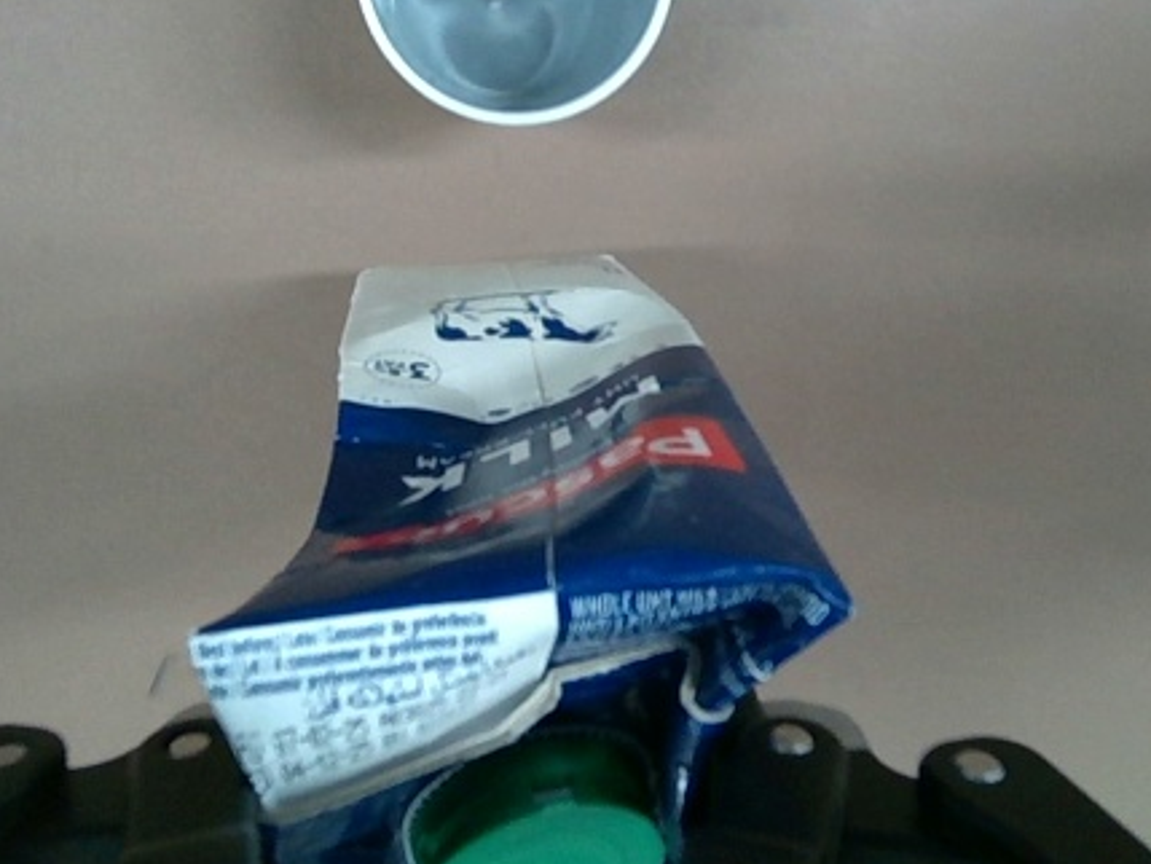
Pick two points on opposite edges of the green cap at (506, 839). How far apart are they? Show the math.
True size ≈ 2.7 cm
Endpoints: (405, 854), (655, 819)
Apparent size = √((655 − 405)² + (854 − 819)²) = 252 px
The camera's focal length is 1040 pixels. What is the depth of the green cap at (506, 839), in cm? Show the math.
Depth = focal length × true size ÷ apparent size = 1040 × 2.7 ÷ 252 = 11.1 cm
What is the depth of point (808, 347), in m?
0.401
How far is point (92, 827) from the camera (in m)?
0.107
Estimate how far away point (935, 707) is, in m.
0.445
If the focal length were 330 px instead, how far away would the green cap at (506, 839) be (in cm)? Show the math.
Depth = focal length × true size ÷ apparent size = 330 × 2.7 ÷ 252 = 3.5 cm
